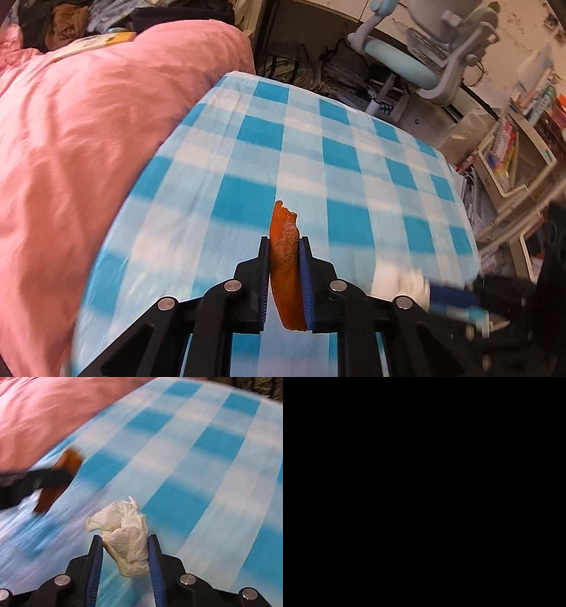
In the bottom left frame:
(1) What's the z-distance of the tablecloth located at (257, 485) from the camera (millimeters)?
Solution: 195
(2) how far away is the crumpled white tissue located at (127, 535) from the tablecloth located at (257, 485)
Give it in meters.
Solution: 0.157
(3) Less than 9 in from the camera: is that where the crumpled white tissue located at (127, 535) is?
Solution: Yes.
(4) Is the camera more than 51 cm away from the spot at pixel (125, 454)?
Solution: No.
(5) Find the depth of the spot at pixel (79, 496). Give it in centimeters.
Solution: 23.7
